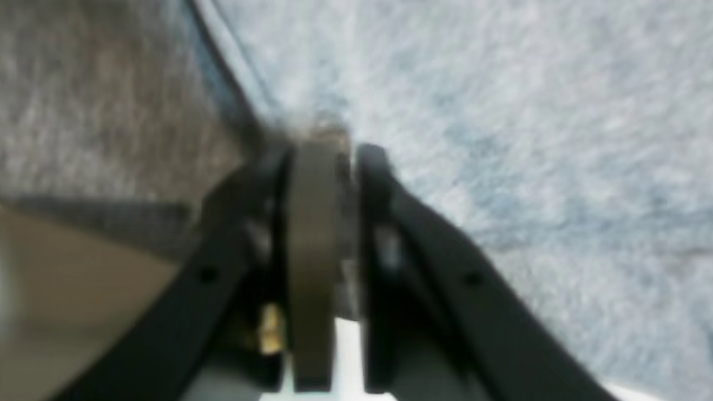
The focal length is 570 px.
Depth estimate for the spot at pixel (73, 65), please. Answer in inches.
Depth: 4.4 inches.
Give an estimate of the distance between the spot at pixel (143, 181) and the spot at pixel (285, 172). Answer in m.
It's about 0.034 meters.
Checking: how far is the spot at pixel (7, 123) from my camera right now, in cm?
That's 11.2 centimeters.
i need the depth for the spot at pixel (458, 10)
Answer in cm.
Approximately 13.2 centimeters.
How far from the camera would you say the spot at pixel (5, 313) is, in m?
0.121 meters.
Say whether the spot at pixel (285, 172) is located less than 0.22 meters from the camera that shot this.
yes
